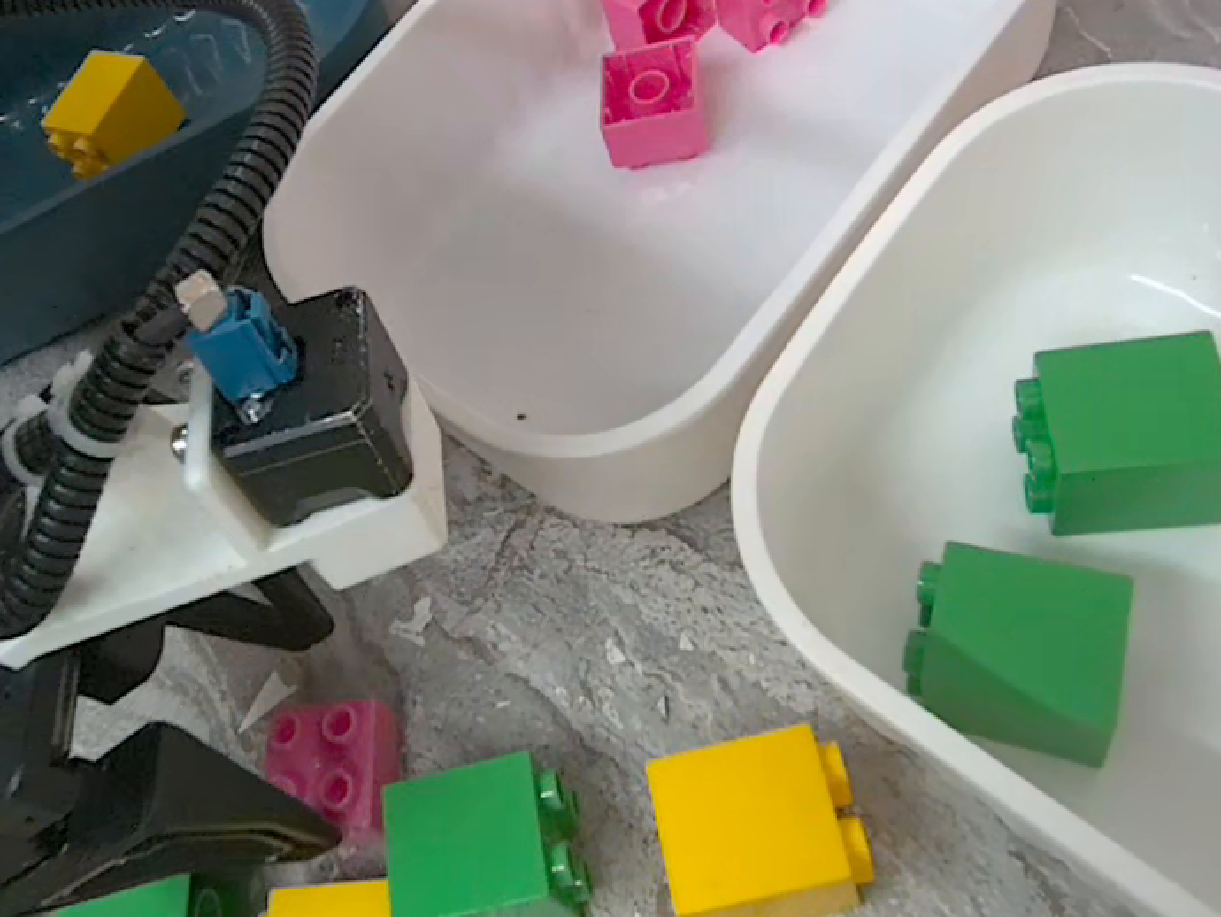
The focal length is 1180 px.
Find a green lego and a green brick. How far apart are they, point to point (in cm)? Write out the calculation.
Green lego: at (1122, 413), depth ≈ 27.3 cm
Green brick: at (485, 878), depth ≈ 27.0 cm
Offset in the image plane ≈ 17.8 cm
Depth offset = 27.3 − 27.0 = 0.3 cm
Total distance = √(offset in the image plane² + depth offset²) = √(17.8² + 0.3²) = 17.8 cm
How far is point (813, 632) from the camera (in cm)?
23.9
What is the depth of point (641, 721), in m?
0.309
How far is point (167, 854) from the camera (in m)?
0.255
